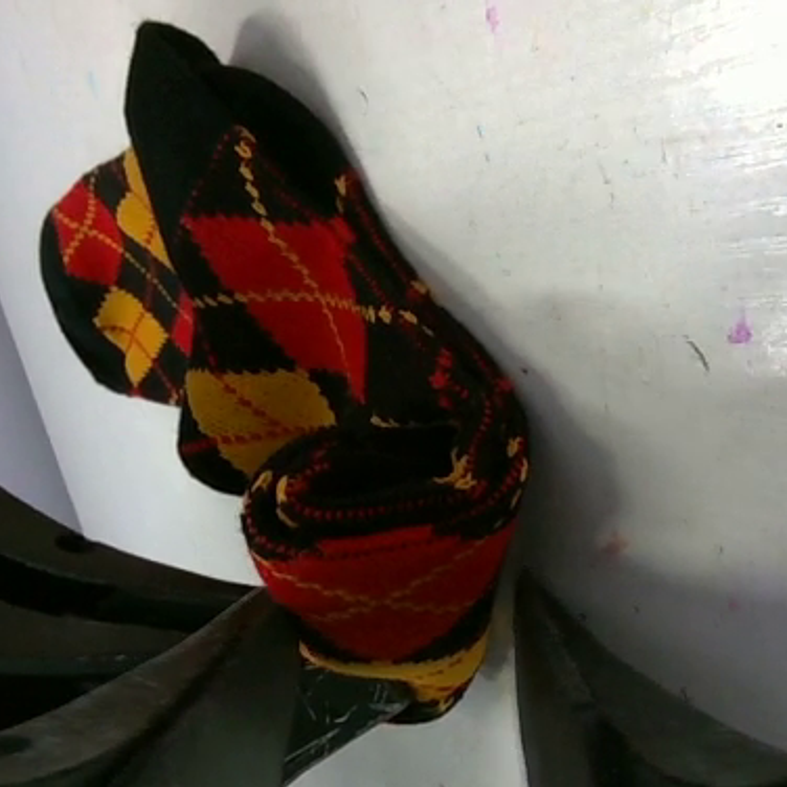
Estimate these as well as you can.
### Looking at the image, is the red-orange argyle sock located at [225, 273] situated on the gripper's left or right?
left

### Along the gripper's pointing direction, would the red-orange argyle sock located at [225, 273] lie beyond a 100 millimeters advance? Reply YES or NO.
NO

